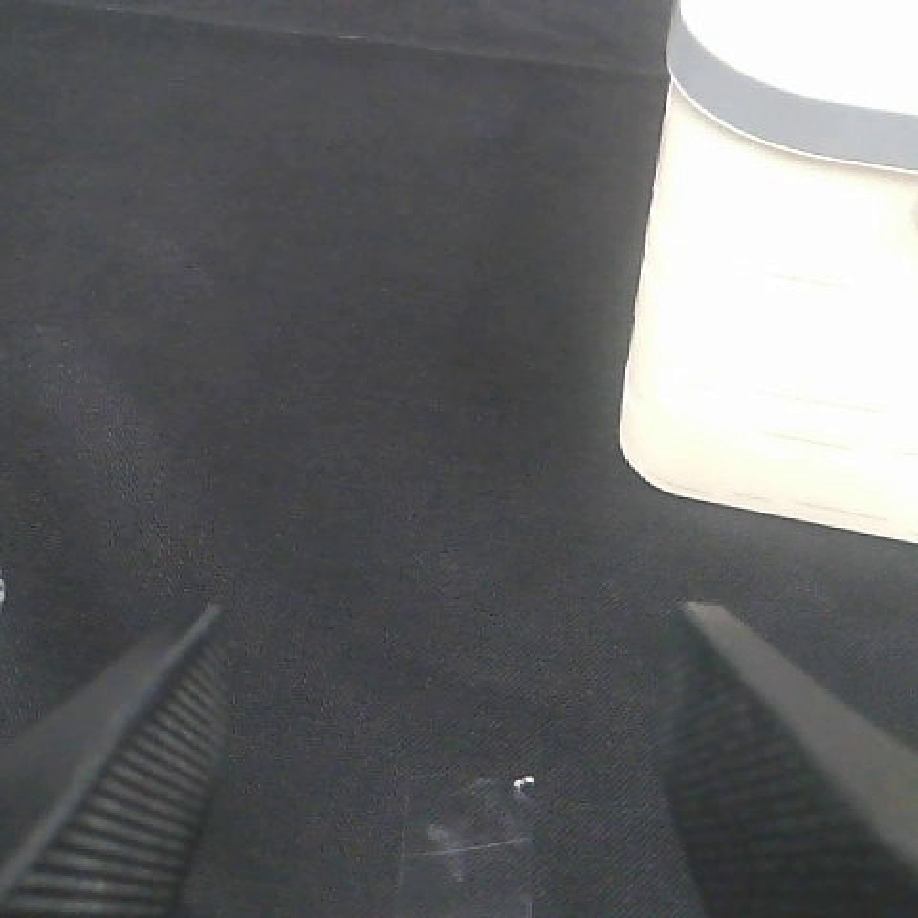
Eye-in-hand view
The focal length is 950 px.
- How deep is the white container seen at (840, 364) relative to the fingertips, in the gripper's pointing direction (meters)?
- 0.218 meters
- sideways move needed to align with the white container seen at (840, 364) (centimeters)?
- 14.3 centimeters right
